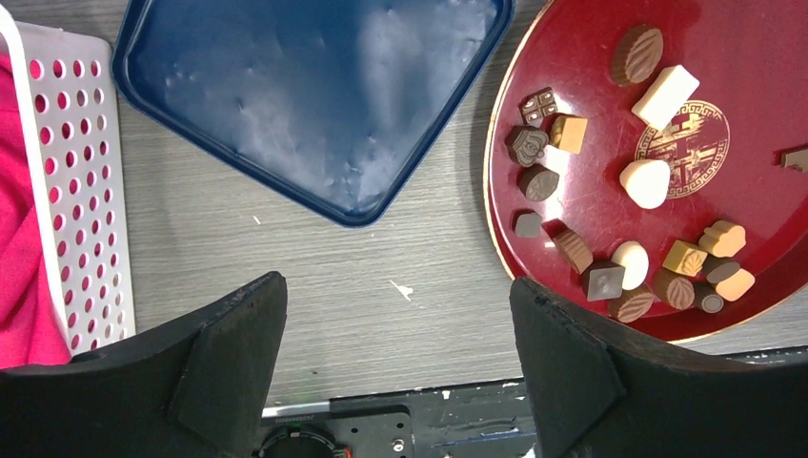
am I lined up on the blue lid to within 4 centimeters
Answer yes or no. no
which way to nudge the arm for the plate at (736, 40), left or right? right
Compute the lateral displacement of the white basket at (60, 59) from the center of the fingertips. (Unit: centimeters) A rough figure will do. left by 17
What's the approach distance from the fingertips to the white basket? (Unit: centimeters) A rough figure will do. 11
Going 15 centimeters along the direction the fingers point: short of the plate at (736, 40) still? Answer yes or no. yes
